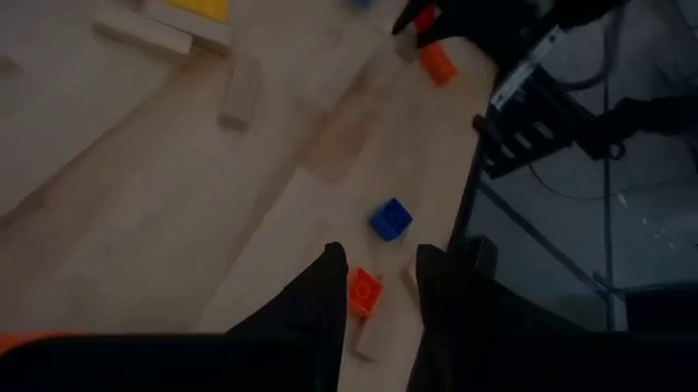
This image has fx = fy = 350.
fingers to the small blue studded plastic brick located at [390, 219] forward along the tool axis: 0.234 metres.
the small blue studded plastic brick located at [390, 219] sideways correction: Right 0.029 metres.
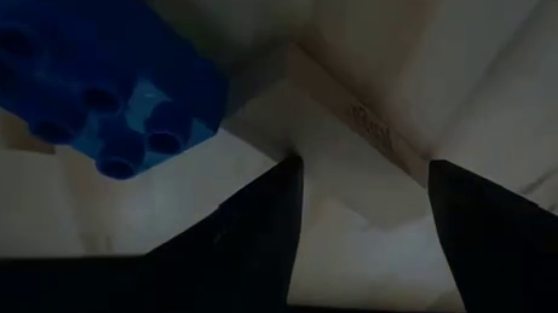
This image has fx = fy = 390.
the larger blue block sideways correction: Left 0.062 metres.
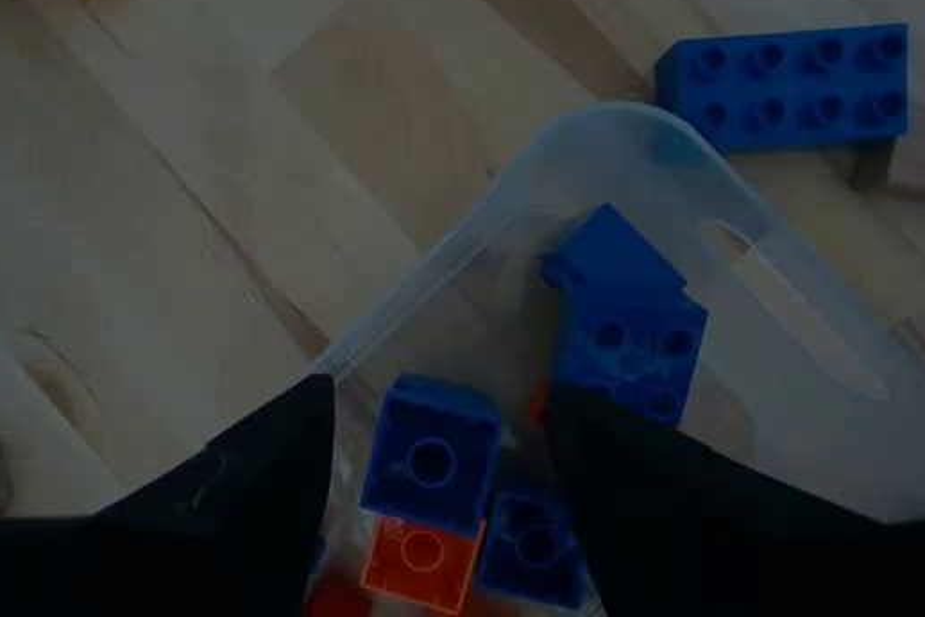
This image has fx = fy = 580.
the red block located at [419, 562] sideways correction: Left 0.002 metres.
